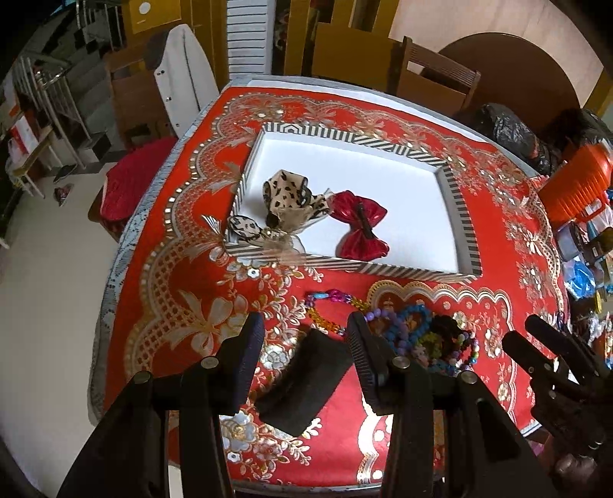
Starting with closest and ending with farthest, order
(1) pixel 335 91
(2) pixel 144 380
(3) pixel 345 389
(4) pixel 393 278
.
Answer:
(2) pixel 144 380
(3) pixel 345 389
(4) pixel 393 278
(1) pixel 335 91

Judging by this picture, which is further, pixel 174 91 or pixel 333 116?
pixel 174 91

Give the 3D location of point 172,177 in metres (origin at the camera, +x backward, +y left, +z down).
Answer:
(-0.307, 0.209, -0.124)

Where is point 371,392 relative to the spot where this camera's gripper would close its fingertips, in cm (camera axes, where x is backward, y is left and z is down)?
(5.7, -2.3, 1.4)

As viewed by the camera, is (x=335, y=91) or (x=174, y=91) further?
(x=174, y=91)

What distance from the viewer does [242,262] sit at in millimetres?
264

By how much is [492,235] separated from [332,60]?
0.91 metres

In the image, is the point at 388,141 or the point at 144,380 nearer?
the point at 144,380

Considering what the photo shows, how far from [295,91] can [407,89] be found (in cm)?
59.2

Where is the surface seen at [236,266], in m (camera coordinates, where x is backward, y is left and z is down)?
(-0.262, 0.081, 0.010)

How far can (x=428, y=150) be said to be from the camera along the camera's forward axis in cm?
41.7

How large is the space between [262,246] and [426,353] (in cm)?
21.7

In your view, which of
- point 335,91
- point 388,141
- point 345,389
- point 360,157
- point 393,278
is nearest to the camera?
point 345,389

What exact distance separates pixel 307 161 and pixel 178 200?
201 millimetres

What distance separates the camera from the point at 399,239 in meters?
0.30

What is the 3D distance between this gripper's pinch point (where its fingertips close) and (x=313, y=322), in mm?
120

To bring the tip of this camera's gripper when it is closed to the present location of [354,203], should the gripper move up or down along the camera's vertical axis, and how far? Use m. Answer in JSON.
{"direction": "up", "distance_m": 0.106}

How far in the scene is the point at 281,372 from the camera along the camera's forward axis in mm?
218

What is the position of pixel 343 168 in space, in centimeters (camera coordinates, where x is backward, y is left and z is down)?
(-34.6, -5.6, -13.9)

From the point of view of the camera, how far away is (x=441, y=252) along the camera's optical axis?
30.3cm

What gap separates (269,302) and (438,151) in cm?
47.0

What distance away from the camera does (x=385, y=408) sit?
0.220ft

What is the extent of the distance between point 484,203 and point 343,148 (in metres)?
0.31

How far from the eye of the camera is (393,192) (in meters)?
0.34

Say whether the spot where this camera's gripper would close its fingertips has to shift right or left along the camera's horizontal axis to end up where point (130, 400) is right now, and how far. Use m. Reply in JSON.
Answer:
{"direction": "left", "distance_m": 0.059}

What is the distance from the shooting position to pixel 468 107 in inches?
27.96

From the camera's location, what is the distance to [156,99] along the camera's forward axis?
24.69 inches
